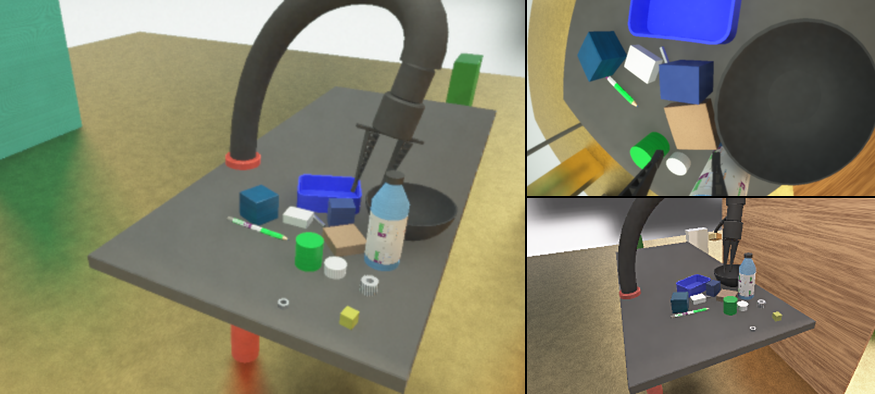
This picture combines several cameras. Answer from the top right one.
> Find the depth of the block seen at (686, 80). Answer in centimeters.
17 cm
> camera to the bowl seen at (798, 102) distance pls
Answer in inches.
7 in
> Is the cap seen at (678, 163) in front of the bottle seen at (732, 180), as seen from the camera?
no
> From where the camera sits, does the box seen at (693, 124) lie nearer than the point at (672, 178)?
yes
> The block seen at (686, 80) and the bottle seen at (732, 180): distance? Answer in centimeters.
11 cm
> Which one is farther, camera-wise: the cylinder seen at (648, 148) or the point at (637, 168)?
the point at (637, 168)
